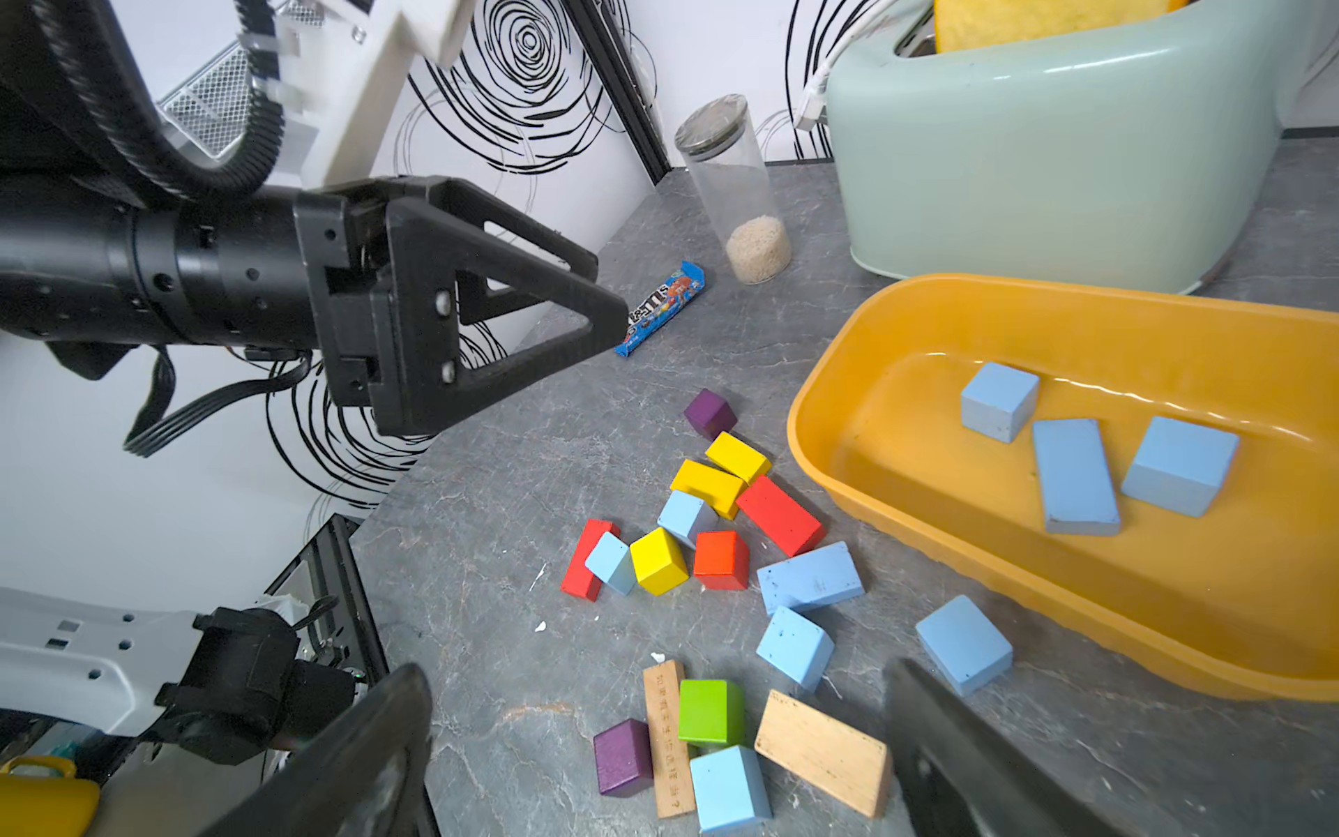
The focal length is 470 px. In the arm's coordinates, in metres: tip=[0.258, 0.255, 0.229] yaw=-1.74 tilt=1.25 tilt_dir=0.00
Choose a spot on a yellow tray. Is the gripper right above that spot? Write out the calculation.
Yellow tray: at (1211, 597)
Spot straight below the gripper: (846, 795)
Error right in the picture ≈ 0.176 m
Error up in the picture ≈ 0.063 m
Picture right, in the arm's axes = (cos(yaw), sin(yaw)) = (cos(-1.74), sin(-1.74)) = (-0.168, -0.986)
Picture up, in the arm's axes = (-sin(yaw), cos(yaw)) = (0.986, -0.168)
Move = error right × picture right + error up × picture up = 0.176 × (-0.168, -0.986) + 0.063 × (0.986, -0.168) = (0.033, -0.184) m
Goal = tip + move = (0.258, 0.255) + (0.033, -0.184) = (0.291, 0.071) m
Distance to move = √(0.033² + (-0.184)²) = 0.187 m
Lined up (within 0.02 m)? 0.187 ≥ 0.02, so no
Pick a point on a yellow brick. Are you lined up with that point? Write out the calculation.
Yellow brick: at (657, 559)
Spot straight below the gripper: (846, 795)
Error right in the picture ≈ -0.097 m
Error up in the picture ≈ 0.130 m
Picture right, in the arm's axes = (cos(yaw), sin(yaw)) = (cos(-1.74), sin(-1.74)) = (-0.168, -0.986)
Picture up, in the arm's axes = (-sin(yaw), cos(yaw)) = (0.986, -0.168)
Move = error right × picture right + error up × picture up = -0.097 × (-0.168, -0.986) + 0.130 × (0.986, -0.168) = (0.144, 0.074) m
Goal = tip + move = (0.258, 0.255) + (0.144, 0.074) = (0.402, 0.329) m
Distance to move = √(0.144² + 0.074²) = 0.162 m
Lined up (within 0.02 m)? 0.162 ≥ 0.02, so no
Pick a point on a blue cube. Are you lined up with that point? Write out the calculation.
Blue cube: at (969, 649)
Spot straight below the gripper: (846, 795)
Error right in the picture ≈ 0.071 m
Error up in the picture ≈ 0.049 m
Picture right, in the arm's axes = (cos(yaw), sin(yaw)) = (cos(-1.74), sin(-1.74)) = (-0.168, -0.986)
Picture up, in the arm's axes = (-sin(yaw), cos(yaw)) = (0.986, -0.168)
Move = error right × picture right + error up × picture up = 0.071 × (-0.168, -0.986) + 0.049 × (0.986, -0.168) = (0.036, -0.078) m
Goal = tip + move = (0.258, 0.255) + (0.036, -0.078) = (0.294, 0.177) m
Distance to move = √(0.036² + (-0.078)²) = 0.086 m
Lined up (within 0.02 m)? 0.086 ≥ 0.02, so no
